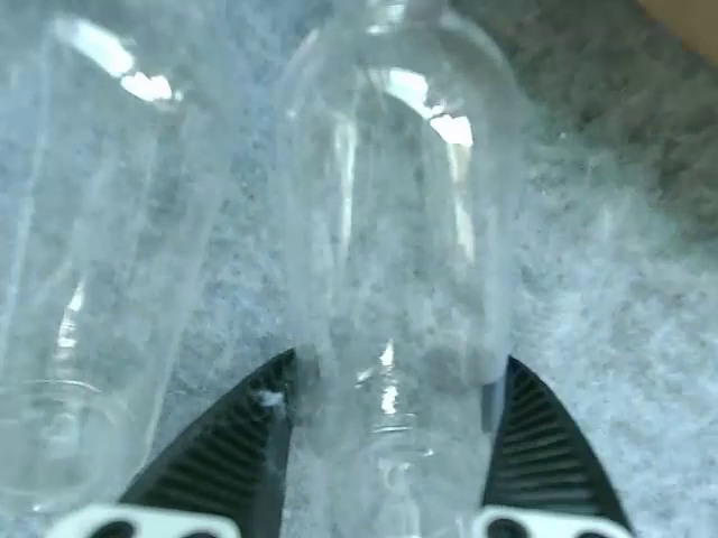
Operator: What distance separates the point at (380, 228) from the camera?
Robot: 4.5 inches.
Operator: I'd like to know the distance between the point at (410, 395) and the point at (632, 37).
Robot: 3.5 inches.
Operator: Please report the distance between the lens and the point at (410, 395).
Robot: 4.7 inches.
